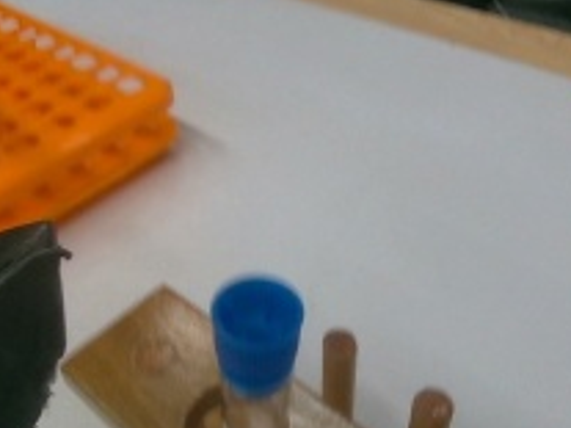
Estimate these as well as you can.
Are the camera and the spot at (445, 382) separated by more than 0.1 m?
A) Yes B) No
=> A
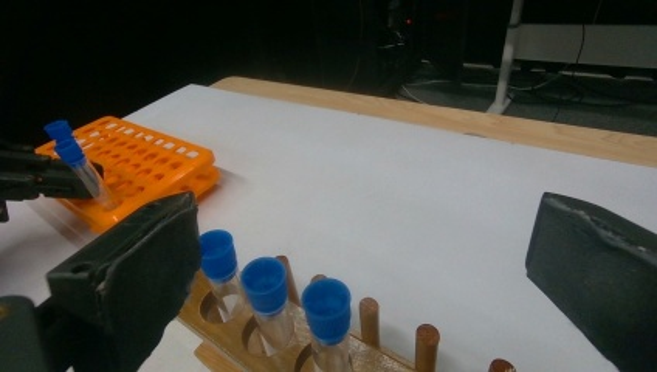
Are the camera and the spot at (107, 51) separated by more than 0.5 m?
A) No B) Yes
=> B
